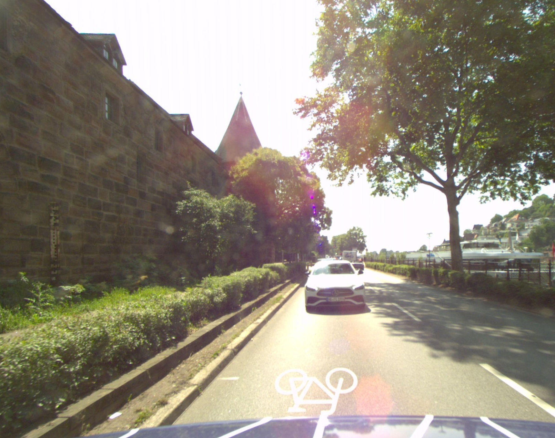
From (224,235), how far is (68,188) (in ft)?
23.4

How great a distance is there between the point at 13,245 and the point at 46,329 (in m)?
3.69

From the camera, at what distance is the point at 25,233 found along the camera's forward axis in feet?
33.2

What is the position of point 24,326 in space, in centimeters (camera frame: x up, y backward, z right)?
(-228, -715, -515)

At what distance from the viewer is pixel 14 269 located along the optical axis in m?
9.68

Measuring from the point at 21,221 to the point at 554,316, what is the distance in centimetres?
1488

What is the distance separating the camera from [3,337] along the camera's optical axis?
638 centimetres

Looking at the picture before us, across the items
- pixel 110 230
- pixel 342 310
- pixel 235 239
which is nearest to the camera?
pixel 342 310

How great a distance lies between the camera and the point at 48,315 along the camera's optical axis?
8.90m

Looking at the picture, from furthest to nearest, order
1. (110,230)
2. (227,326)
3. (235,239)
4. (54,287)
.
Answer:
1. (235,239)
2. (110,230)
3. (54,287)
4. (227,326)

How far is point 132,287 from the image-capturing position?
479 inches

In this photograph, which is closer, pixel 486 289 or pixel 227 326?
pixel 227 326

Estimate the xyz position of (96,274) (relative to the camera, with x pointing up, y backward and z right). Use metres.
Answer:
(-2.19, -12.82, -6.65)

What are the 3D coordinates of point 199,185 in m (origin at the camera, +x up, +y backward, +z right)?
(2.14, -23.04, -5.09)

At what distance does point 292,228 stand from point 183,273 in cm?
1079

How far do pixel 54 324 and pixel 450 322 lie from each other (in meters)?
9.20

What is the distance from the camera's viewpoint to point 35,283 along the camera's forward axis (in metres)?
10.4

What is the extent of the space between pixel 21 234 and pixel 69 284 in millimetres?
2277

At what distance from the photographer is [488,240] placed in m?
40.6

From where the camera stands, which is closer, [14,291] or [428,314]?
[428,314]

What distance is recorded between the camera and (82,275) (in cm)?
1214

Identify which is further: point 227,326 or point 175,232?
point 175,232

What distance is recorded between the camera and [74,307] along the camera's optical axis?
9754 mm
